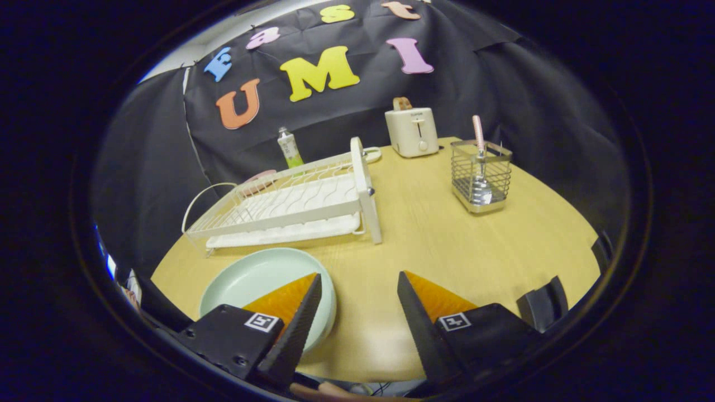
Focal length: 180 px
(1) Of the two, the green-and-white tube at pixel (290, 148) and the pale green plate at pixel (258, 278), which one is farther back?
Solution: Measured from the camera, the farther of the green-and-white tube at pixel (290, 148) and the pale green plate at pixel (258, 278) is the green-and-white tube.
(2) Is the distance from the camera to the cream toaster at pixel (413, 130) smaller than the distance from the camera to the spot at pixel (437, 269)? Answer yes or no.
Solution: no
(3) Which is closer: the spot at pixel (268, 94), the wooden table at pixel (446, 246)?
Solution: Between the spot at pixel (268, 94) and the wooden table at pixel (446, 246), the one more in the foreground is the wooden table at pixel (446, 246).
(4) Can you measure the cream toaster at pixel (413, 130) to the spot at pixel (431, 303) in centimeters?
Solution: The segment joining the cream toaster at pixel (413, 130) and the spot at pixel (431, 303) has a length of 49cm.
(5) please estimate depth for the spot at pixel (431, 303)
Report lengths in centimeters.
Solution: The spot at pixel (431, 303) appears at a camera distance of 9cm.
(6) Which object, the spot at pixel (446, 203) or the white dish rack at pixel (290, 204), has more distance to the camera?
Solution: Between the spot at pixel (446, 203) and the white dish rack at pixel (290, 204), the one lying at greater depth is the white dish rack at pixel (290, 204).
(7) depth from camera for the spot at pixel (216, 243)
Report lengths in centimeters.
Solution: From the viewpoint of this photo, the spot at pixel (216, 243) is 29cm away.
